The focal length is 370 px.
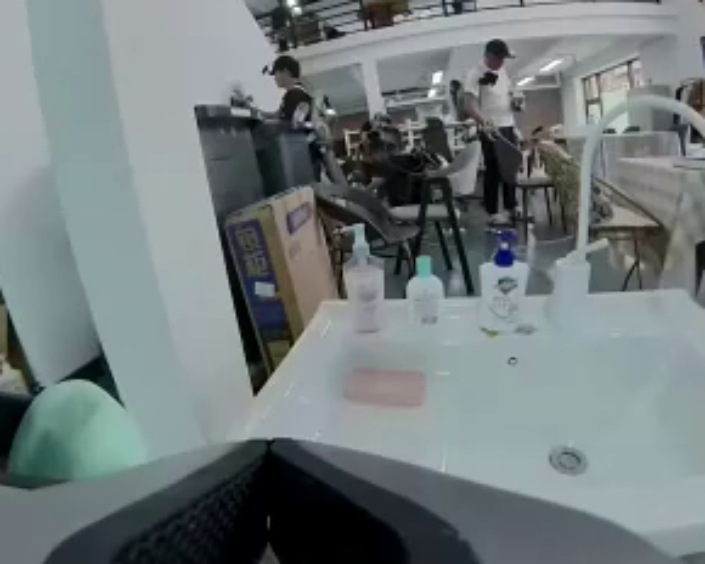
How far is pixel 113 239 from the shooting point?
1.912 feet

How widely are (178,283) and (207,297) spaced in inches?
4.18

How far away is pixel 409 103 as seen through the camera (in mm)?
5628

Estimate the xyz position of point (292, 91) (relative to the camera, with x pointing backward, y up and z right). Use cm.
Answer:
(-248.1, 140.2, -39.8)

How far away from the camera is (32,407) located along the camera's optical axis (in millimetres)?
109

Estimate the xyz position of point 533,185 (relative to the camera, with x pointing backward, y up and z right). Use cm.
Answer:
(-308.7, 80.5, 158.7)

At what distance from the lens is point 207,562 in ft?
0.230

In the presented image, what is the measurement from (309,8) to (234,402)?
247.81 inches

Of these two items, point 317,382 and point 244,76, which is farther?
point 244,76

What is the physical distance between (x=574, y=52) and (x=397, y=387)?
667.0 centimetres

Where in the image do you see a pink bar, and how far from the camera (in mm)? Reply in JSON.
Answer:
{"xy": [387, 385], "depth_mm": 580}

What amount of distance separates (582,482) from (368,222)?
4.101 ft

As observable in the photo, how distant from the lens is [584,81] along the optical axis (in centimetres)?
505.4

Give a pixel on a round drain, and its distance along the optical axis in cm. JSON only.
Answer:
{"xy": [570, 463], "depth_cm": 54.0}

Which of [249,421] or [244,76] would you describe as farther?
[244,76]

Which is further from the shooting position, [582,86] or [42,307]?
[582,86]

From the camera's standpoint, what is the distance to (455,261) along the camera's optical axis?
97.20 inches

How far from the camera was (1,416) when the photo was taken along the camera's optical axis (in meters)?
0.106

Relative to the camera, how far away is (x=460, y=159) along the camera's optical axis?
1990mm
